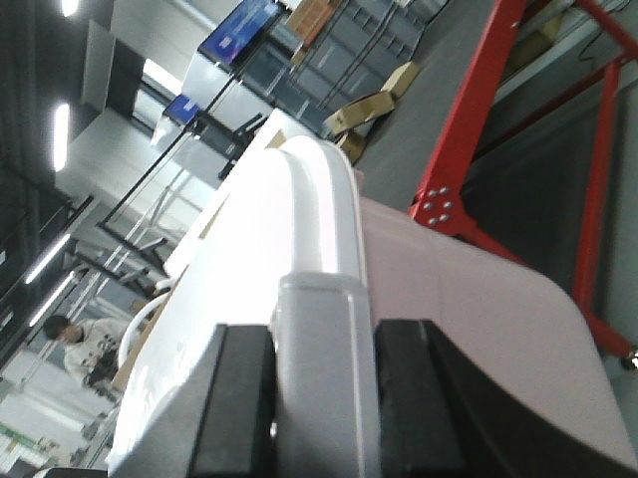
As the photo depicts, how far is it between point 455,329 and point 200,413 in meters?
0.127

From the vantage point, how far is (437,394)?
0.082 metres

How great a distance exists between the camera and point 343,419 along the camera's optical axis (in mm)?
88

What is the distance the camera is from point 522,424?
0.075m

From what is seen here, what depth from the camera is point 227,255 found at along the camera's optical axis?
0.254m

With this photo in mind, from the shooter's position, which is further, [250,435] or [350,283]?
[350,283]

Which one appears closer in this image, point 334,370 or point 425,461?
point 425,461

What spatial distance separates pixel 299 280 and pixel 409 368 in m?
0.031

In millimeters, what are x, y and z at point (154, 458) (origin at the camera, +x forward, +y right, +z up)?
(70, -23, -34)

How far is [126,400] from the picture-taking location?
1.066 ft

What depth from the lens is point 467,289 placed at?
0.202m

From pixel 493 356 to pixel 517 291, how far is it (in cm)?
4.1

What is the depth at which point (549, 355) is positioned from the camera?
23.0 centimetres

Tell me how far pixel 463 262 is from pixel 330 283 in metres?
0.116

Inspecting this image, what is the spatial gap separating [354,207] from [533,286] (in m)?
0.126

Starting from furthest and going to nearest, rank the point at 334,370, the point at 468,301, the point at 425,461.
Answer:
the point at 468,301
the point at 334,370
the point at 425,461

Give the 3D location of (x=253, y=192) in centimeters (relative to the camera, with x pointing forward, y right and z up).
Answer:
(22.6, -2.9, 1.3)

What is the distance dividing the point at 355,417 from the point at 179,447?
0.031 m

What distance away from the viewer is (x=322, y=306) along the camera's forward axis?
4.12 inches

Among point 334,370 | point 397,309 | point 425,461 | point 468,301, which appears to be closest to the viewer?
point 425,461

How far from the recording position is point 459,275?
20.2cm

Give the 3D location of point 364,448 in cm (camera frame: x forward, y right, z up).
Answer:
(8.5, 0.8, -3.9)

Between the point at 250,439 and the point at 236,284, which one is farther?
the point at 236,284
